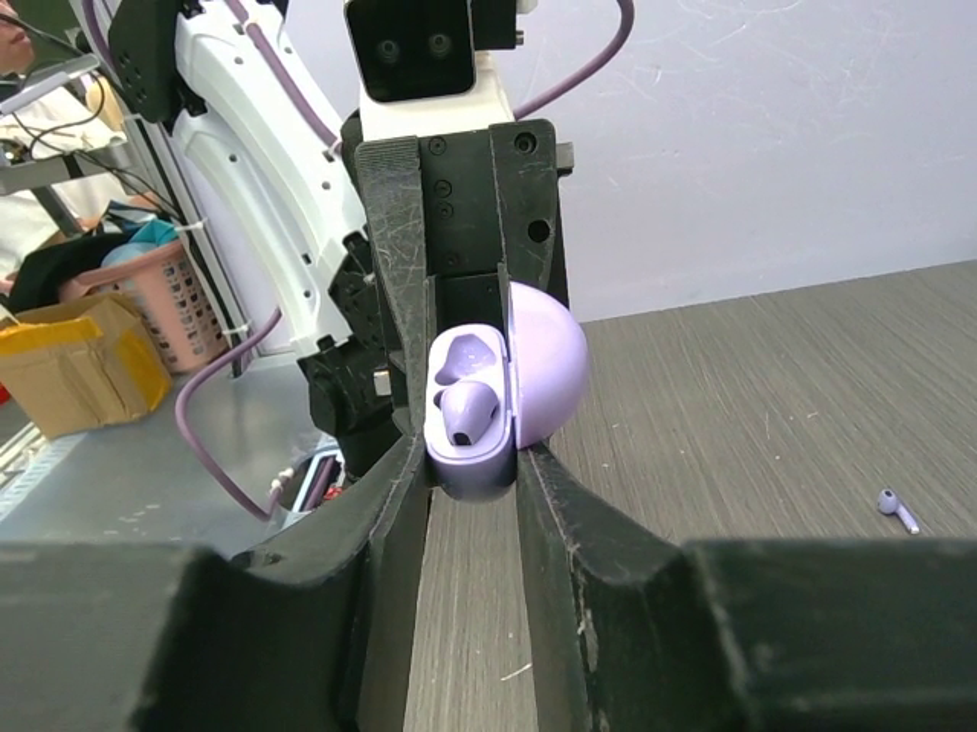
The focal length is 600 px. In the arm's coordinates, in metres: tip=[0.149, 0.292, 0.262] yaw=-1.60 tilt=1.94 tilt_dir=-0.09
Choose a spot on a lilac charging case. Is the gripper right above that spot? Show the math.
Lilac charging case: at (496, 400)
Going straight down, the gripper lands at: (471, 444)
Offset right in the image ≈ 0.008 m
Offset up in the image ≈ -0.003 m
Image right, in the arm's axes = (cos(yaw), sin(yaw)) = (cos(-1.60), sin(-1.60)) = (-0.029, -1.000)
Image up, in the arm's axes = (-sin(yaw), cos(yaw)) = (1.000, -0.029)
Move = offset right * image right + offset up * image up = 0.008 * (-0.029, -1.000) + (-0.003) * (1.000, -0.029) = (-0.003, -0.008) m
New position = tip + move = (0.149, 0.292) + (-0.003, -0.008) = (0.146, 0.284) m
Distance to move = sqrt((-0.003)^2 + (-0.008)^2) = 0.009 m
Lined up (within 0.02 m)? 0.009 < 0.02, so yes
